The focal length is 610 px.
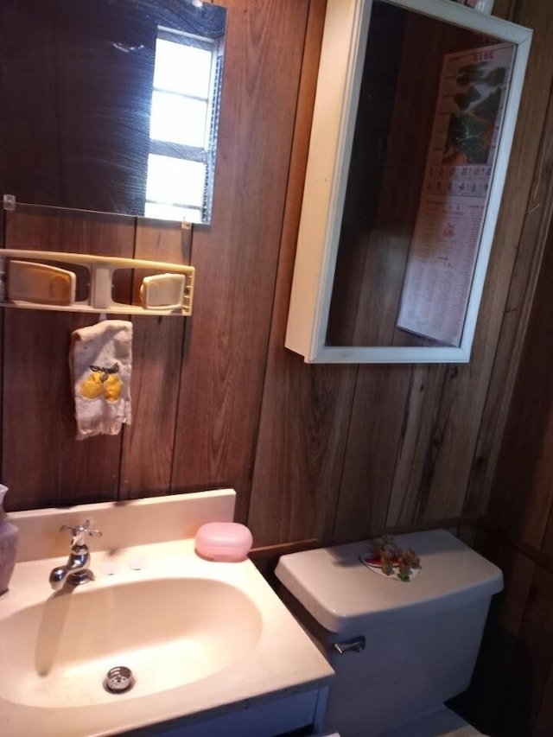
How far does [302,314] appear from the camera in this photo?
1.15 metres

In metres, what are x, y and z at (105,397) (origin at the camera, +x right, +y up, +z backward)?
(-0.29, -0.05, -1.04)

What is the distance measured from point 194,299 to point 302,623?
69 cm

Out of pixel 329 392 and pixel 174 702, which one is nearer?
pixel 174 702

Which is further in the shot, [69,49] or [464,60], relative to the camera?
[464,60]

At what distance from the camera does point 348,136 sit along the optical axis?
1054mm

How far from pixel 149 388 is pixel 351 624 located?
58cm

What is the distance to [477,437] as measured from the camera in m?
1.52

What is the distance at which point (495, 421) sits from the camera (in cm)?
153

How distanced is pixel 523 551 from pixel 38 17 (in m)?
1.47

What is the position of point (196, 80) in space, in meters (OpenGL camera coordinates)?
(-0.13, 0.48, -1.02)

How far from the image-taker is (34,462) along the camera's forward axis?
106cm

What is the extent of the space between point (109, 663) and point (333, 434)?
2.03ft

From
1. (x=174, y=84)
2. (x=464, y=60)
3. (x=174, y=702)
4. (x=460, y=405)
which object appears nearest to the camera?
(x=174, y=702)

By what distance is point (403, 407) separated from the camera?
139 cm

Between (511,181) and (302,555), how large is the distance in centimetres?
94

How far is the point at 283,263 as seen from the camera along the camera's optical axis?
1.18m

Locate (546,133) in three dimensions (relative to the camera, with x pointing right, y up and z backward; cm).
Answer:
(60, 52, -135)

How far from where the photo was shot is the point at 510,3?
4.16ft

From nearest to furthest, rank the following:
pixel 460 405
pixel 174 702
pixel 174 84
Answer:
pixel 174 702 < pixel 174 84 < pixel 460 405

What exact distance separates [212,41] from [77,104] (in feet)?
0.83

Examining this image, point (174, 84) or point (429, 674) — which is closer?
point (174, 84)

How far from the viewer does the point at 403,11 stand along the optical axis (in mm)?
1079
